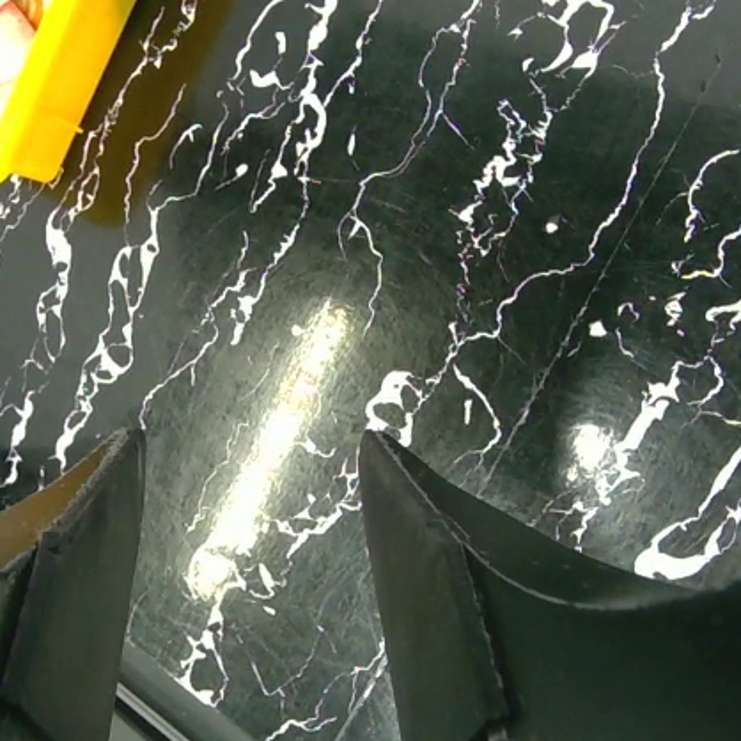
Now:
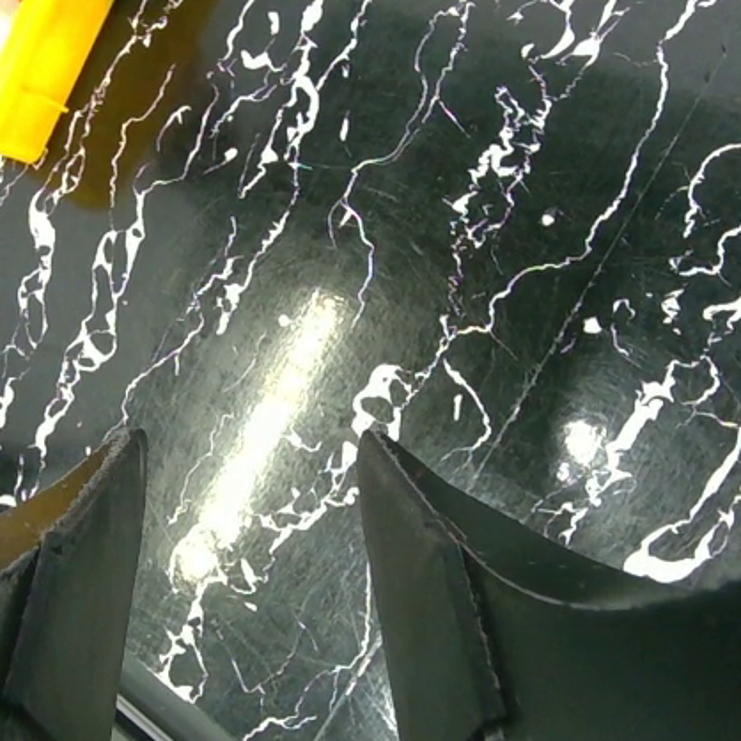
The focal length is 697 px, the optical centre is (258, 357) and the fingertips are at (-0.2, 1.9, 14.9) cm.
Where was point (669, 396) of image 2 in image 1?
[674, 396]
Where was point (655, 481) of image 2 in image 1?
[663, 479]
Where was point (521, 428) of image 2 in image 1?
[530, 431]
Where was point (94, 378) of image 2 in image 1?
[112, 390]
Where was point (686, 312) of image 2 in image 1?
[689, 314]
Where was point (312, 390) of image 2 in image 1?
[326, 398]
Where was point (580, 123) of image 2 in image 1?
[580, 133]
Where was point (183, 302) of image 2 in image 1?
[198, 314]
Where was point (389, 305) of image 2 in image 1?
[398, 313]
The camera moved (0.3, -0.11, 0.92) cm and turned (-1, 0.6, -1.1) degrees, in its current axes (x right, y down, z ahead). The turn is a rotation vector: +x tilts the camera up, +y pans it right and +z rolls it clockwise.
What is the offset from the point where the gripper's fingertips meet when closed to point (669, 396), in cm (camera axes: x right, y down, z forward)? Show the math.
In image 1: (674, 396)
Lens distortion: small
Corrected for the turn = (674, 396) rotated by (1, -0.6, 1.1) degrees = (663, 391)
Shift in x = 663 - 669 = -6 px, too small to triangulate
Depth by eye: about 27.7 cm
Right of the camera: about 16.5 cm
Down from the camera: about 1.6 cm
Offset = (right, down, depth) - fingertips = (16.5, 1.6, 27.7) - (-0.2, 1.9, 14.9) = (16.7, -0.3, 12.8) cm
Would closing now pinch that exact spot? no
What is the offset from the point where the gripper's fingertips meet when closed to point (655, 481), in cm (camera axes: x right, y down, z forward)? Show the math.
In image 1: (663, 479)
Lens distortion: small
Corrected for the turn = (663, 479) rotated by (1, -0.6, 1.1) degrees = (650, 473)
Shift in y = 473 - 481 = -8 px, too small to triangulate
Depth by eye: about 27.8 cm
Right of the camera: about 16.0 cm
Down from the camera: about 5.0 cm
Offset = (right, down, depth) - fingertips = (16.0, 5.0, 27.8) - (-0.2, 1.9, 14.9) = (16.2, 3.1, 12.9) cm
Would closing now pinch that exact spot? no
